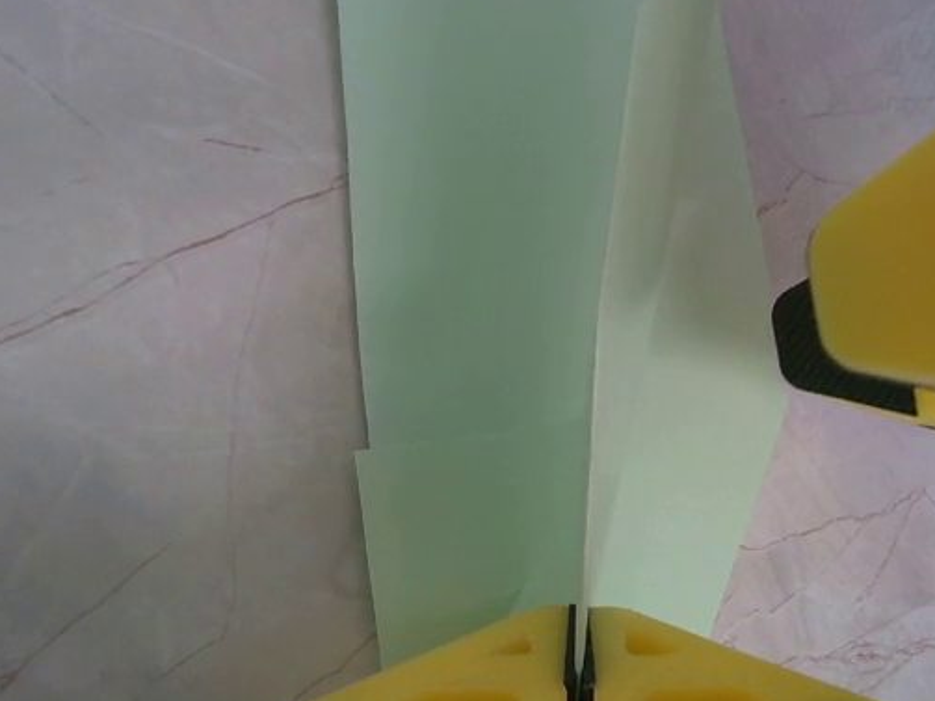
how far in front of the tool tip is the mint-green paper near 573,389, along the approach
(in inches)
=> Around 1.5 inches
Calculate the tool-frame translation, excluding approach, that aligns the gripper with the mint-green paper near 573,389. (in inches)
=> Left 0.0 inches, then up 0.7 inches
